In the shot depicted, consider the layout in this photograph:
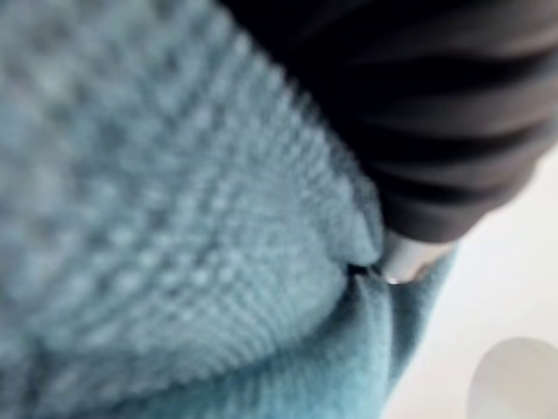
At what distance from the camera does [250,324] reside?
0.204 feet

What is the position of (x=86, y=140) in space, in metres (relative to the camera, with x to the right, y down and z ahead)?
(-0.025, -0.010, 0.033)

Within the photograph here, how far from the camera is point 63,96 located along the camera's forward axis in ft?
0.102

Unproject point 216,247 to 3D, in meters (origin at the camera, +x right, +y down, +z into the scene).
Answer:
(-0.012, 0.005, 0.047)

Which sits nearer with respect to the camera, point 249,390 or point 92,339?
point 92,339

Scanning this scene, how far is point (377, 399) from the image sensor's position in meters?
0.089

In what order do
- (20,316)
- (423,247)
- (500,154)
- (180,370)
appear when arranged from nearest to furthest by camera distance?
1. (20,316)
2. (180,370)
3. (500,154)
4. (423,247)

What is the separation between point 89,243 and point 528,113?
3.81 inches

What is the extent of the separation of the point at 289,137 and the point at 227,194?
0.023 meters

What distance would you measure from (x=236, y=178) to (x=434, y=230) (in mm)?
83

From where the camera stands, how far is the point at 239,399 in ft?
0.208

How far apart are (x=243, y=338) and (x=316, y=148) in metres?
0.050

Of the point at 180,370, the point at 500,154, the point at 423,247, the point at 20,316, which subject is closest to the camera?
the point at 20,316

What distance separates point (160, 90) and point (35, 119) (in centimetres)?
1.4

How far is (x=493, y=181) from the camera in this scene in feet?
0.271

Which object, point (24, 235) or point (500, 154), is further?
point (500, 154)

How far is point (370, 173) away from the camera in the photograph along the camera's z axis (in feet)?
0.285

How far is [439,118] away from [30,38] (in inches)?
2.89

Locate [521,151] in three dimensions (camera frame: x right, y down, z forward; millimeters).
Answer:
(67, -19, 76)

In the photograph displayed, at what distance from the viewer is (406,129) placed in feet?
0.224

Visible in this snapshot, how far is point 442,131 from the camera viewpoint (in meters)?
0.067

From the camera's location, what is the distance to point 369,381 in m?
0.084

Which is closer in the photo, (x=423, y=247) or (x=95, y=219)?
(x=95, y=219)
